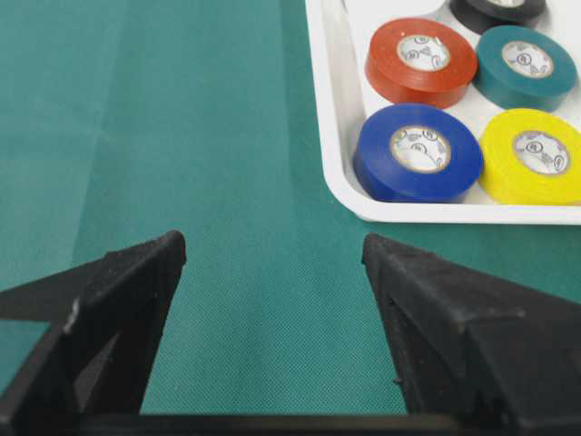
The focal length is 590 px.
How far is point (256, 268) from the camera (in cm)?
32.0
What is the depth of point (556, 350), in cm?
8.1
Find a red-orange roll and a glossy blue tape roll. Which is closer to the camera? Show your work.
Red-orange roll: at (420, 63), depth ≈ 40.2 cm
Glossy blue tape roll: at (418, 154), depth ≈ 36.2 cm
Compare the depths: 36.2 < 40.2
Closer: glossy blue tape roll
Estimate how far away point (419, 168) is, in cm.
35.5
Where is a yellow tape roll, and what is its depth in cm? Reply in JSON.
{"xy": [531, 149], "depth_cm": 37.7}
